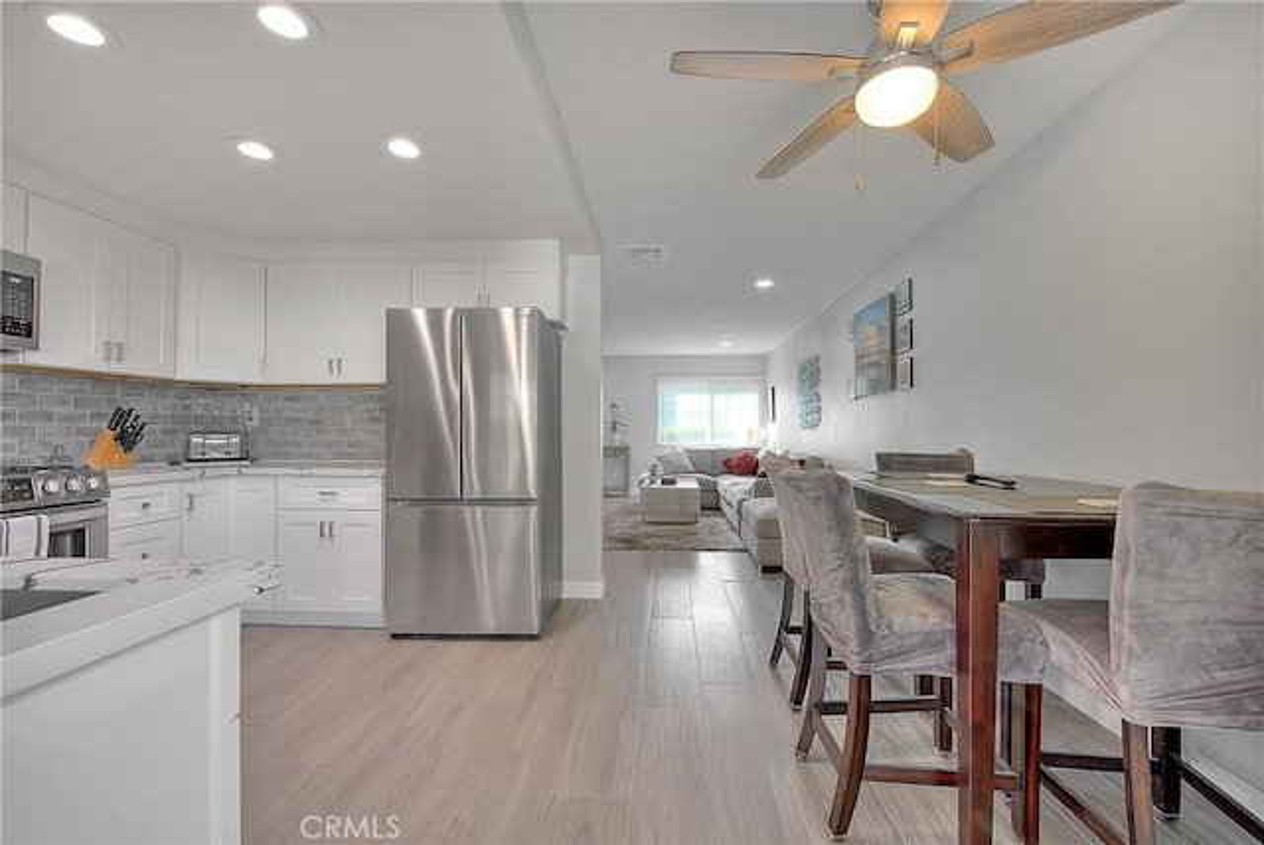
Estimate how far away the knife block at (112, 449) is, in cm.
293.4
